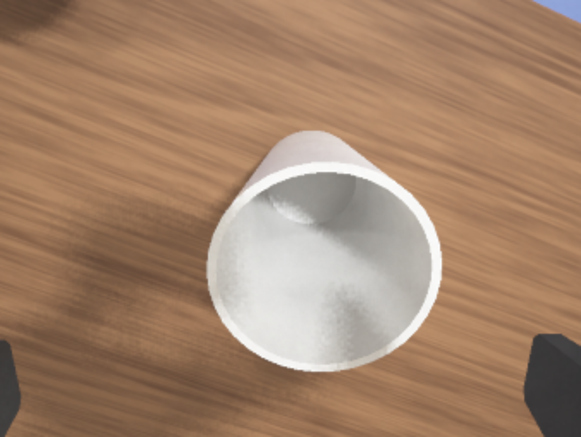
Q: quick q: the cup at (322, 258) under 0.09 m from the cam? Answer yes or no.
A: no
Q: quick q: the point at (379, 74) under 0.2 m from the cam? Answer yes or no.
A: no
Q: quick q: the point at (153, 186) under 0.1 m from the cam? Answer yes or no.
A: no
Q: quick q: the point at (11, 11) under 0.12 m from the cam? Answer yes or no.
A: no
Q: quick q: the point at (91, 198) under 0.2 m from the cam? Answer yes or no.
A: no
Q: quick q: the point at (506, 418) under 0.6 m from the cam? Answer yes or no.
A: yes
